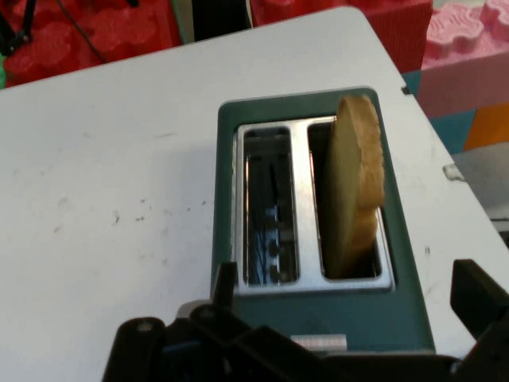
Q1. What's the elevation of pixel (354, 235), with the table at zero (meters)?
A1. Approx. 0.171 meters

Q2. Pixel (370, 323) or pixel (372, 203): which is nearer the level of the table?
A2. Pixel (370, 323)

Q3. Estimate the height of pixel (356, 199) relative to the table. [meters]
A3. Approx. 0.197 meters

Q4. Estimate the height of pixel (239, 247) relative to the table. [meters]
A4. Approx. 0.160 meters

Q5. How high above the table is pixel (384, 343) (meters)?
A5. Approx. 0.162 meters

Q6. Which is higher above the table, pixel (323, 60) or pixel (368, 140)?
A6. Pixel (368, 140)

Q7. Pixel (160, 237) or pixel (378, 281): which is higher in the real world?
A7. Pixel (378, 281)

